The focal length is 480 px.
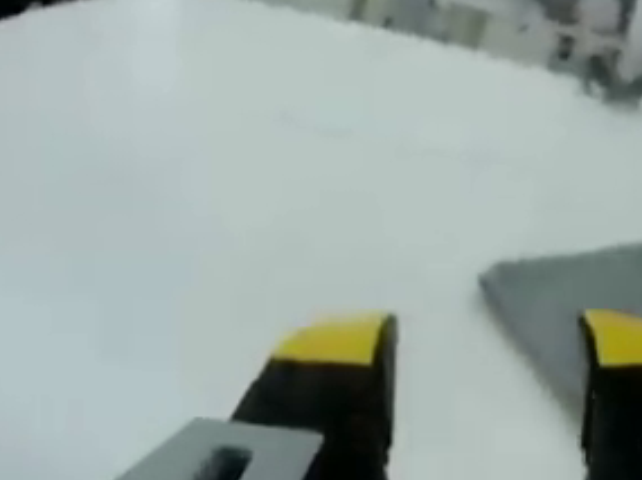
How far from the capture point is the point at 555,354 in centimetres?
22.2

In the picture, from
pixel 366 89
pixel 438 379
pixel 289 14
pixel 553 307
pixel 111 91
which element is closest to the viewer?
pixel 438 379

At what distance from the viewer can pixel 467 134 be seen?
446mm

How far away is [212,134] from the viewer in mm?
330

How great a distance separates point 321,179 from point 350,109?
0.432 ft

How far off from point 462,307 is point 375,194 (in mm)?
106

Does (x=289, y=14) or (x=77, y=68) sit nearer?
(x=77, y=68)

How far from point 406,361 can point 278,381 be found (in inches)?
5.10

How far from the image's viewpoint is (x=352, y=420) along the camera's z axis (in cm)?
8.4

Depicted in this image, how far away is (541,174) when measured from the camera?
1.348 feet

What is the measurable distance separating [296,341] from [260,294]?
0.119 m

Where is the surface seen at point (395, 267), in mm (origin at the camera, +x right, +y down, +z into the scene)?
(41, 15, 266)

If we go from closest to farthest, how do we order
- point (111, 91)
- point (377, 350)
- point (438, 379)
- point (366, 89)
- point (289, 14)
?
point (377, 350), point (438, 379), point (111, 91), point (366, 89), point (289, 14)

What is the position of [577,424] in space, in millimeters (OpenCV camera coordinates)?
(109, 94, 191)

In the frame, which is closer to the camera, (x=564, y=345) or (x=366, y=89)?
(x=564, y=345)

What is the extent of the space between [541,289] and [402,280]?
0.277 ft

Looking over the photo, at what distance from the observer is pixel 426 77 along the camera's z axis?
0.567 m

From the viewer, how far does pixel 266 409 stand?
0.087m

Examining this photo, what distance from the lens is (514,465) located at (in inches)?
6.85

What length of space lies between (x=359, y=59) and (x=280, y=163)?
0.954 ft

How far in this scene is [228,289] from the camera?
226 mm

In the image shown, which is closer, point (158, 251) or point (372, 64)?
point (158, 251)

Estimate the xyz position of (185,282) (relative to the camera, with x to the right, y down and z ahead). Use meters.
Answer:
(-0.065, 0.022, 0.222)
